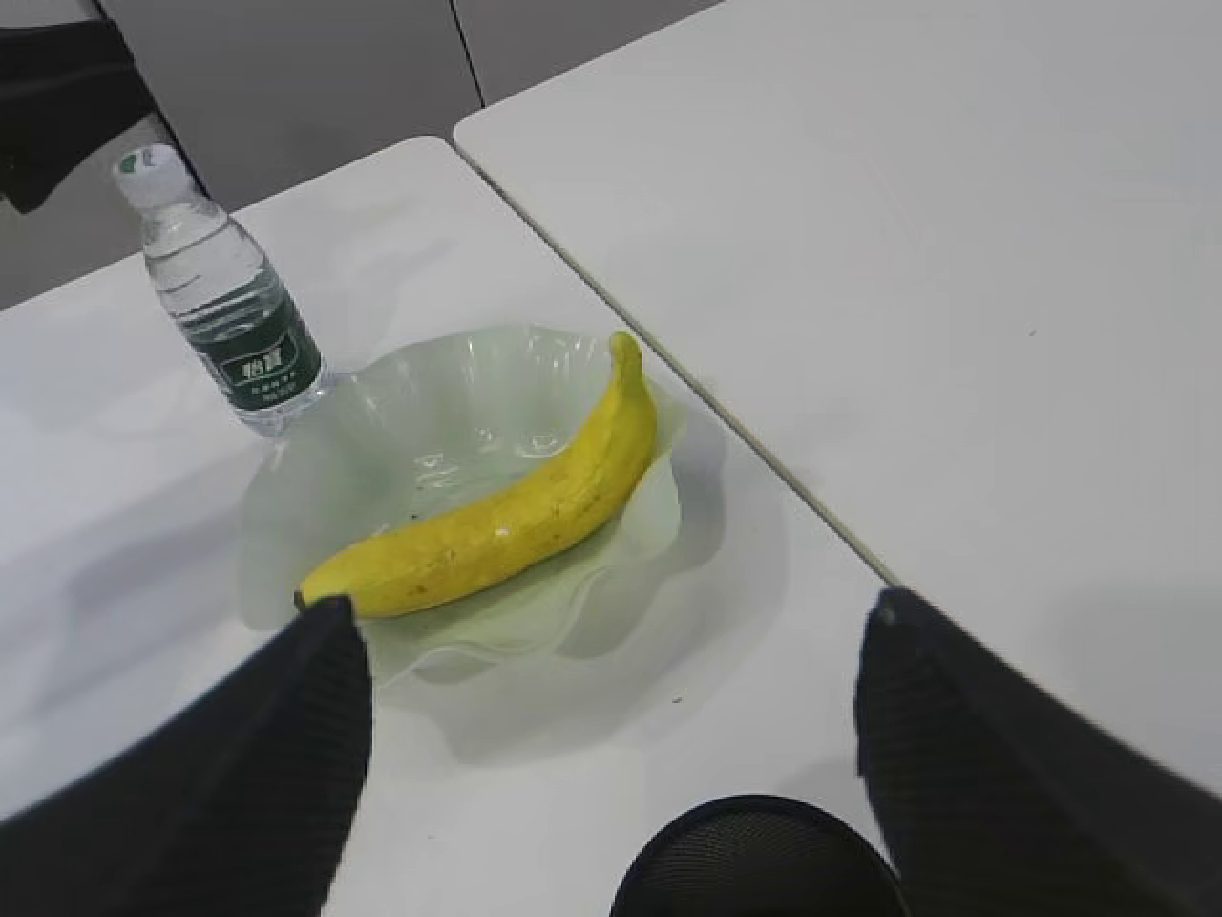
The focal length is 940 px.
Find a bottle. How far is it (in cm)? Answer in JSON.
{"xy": [218, 285], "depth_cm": 50.7}
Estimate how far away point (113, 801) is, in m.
0.075
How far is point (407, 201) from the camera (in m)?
0.762
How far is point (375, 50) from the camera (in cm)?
131.1
